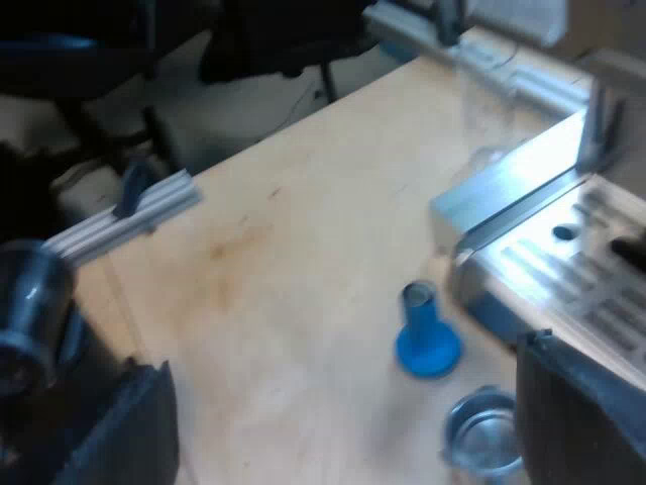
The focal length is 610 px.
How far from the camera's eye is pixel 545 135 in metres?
0.537

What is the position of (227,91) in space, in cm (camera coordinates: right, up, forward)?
(-36.1, 55.9, 214.0)

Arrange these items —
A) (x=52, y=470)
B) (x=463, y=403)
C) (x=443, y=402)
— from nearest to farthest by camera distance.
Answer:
(x=52, y=470), (x=463, y=403), (x=443, y=402)

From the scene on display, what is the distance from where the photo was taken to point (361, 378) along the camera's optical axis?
474mm

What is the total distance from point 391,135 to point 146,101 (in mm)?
1758

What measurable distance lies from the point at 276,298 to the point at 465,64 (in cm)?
26.3

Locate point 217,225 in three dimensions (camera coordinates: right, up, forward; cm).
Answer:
(-12.0, 2.9, 64.5)

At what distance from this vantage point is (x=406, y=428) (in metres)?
0.436

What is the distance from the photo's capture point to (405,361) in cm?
45.4

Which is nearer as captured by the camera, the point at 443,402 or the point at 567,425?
the point at 567,425

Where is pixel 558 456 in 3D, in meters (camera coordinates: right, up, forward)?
(0.035, -0.031, 0.095)

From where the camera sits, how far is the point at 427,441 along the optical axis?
0.426m

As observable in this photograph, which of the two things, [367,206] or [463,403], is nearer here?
[463,403]

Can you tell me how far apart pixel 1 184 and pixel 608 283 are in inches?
52.80

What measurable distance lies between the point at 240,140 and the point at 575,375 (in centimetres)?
187.3

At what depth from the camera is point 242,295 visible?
22.24 inches

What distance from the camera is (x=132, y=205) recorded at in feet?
2.157

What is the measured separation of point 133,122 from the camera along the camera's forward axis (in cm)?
213.7

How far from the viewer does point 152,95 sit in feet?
7.373

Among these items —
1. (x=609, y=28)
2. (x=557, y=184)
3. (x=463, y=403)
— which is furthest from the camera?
(x=557, y=184)

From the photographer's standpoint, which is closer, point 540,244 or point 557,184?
point 540,244

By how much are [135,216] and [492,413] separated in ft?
1.397

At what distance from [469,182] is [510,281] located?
0.119 metres
